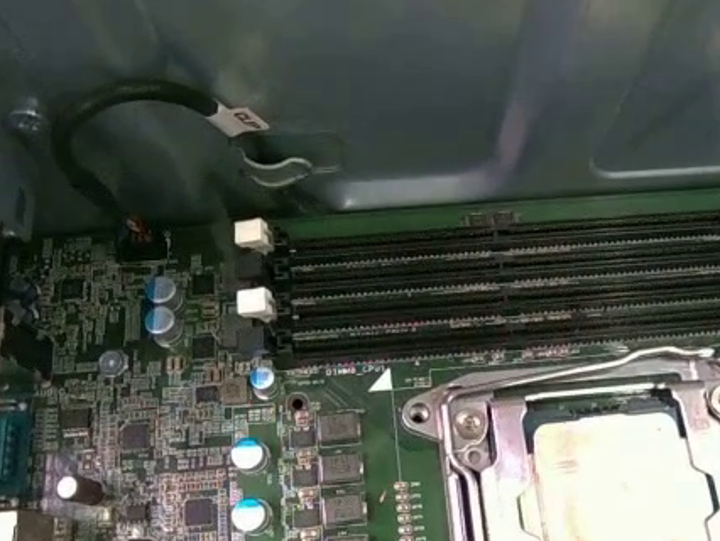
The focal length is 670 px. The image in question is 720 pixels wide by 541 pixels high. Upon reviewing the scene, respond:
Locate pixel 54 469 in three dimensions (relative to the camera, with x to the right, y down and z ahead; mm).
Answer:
(-79, 52, 174)

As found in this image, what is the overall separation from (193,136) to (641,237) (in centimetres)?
12.8

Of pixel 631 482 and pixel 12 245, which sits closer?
pixel 631 482

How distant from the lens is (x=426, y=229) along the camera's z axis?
0.652 feet

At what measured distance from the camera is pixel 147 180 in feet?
0.596

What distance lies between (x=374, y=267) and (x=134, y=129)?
2.81 inches

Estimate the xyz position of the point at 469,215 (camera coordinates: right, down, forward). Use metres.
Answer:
(0.033, -0.016, 0.200)

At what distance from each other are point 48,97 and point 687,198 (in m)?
0.174

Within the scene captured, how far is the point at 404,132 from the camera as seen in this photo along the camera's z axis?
0.581ft

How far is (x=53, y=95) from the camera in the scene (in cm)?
15.0

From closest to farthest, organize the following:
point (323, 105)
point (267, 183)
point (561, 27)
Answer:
point (561, 27)
point (323, 105)
point (267, 183)

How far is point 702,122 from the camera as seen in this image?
0.176 metres

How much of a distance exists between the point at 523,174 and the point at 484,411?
0.230ft

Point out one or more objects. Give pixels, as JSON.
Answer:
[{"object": "thin wire locking lever", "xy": [609, 364]}, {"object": "black cable", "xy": [132, 92]}]

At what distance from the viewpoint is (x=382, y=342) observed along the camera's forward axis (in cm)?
18.3

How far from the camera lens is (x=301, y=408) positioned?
7.03 inches

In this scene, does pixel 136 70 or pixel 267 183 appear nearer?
pixel 136 70

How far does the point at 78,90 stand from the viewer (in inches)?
5.88
